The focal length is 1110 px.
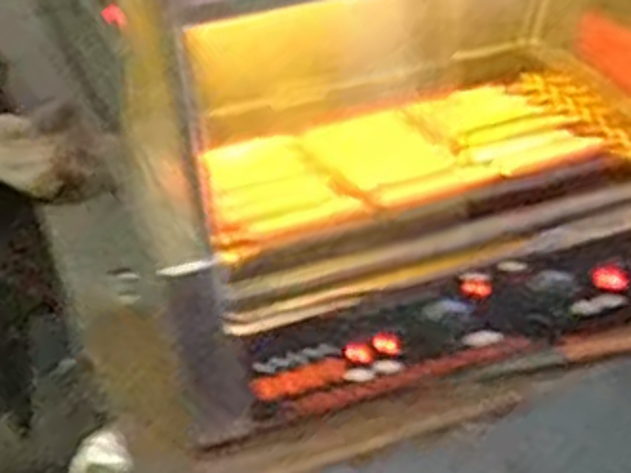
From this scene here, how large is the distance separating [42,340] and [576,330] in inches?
49.56

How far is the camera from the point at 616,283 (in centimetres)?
120.6

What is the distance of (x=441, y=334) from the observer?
1.157m

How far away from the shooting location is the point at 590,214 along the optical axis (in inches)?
47.39

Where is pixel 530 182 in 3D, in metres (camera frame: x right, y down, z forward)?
(0.231, -0.058, 1.183)

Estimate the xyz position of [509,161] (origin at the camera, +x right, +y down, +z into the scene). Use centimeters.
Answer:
(20.7, -8.0, 117.5)

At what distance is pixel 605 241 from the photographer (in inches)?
47.56

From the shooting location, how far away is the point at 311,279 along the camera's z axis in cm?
109.8

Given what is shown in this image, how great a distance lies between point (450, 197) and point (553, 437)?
305 mm

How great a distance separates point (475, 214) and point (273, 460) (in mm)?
331

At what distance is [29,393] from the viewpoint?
2201 mm

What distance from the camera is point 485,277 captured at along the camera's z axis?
1153mm

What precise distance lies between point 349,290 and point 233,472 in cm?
21.3

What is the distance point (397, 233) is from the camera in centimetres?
113.6

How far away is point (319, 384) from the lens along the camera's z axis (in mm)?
1101

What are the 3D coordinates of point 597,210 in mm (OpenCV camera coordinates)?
(309, -28, 1206)

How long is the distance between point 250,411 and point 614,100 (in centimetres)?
53.0

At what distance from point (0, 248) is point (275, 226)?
113.3cm
